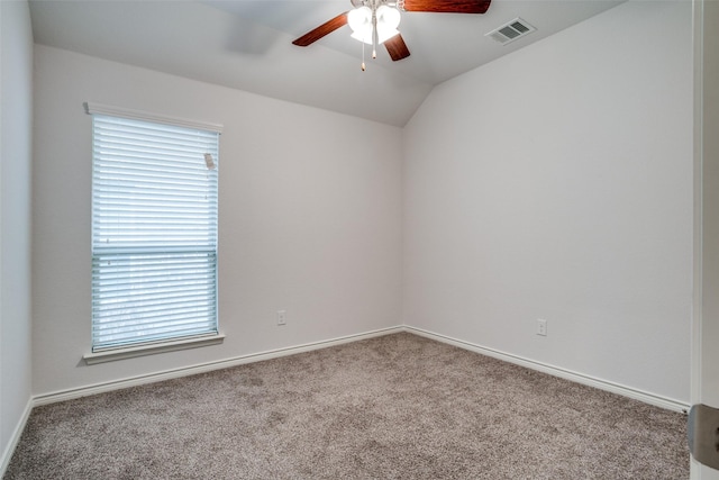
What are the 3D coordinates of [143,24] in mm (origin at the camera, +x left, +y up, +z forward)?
(1447, 1444, 2367)

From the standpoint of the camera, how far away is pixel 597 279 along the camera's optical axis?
2580 mm

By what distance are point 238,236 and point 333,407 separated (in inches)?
63.8

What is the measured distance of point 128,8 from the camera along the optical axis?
227 centimetres

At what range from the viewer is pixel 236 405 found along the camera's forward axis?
7.68ft

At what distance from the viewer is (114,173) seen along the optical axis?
2572 millimetres

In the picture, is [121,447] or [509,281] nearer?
[121,447]

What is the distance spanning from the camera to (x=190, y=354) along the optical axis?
9.41ft

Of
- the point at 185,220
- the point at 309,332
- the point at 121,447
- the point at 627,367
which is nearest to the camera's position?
the point at 121,447

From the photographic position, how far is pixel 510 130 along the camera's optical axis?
122 inches

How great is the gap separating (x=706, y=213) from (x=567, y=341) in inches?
108

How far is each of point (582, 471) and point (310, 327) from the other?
7.86 ft

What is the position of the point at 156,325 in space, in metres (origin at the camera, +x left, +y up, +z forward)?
(1.57, -0.66, 2.75)

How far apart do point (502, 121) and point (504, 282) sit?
4.71 ft

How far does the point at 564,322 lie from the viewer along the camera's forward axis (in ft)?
9.05

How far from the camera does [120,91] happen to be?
2.55 m

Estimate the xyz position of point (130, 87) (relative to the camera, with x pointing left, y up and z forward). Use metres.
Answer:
(1.67, 1.12, 2.59)

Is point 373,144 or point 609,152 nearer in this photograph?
point 609,152

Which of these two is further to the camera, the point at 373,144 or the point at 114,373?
the point at 373,144

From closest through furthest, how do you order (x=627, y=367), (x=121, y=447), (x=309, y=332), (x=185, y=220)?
(x=121, y=447)
(x=627, y=367)
(x=185, y=220)
(x=309, y=332)

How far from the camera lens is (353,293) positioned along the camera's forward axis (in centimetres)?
380

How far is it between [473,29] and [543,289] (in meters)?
2.12

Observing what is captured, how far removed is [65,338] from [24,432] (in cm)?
59
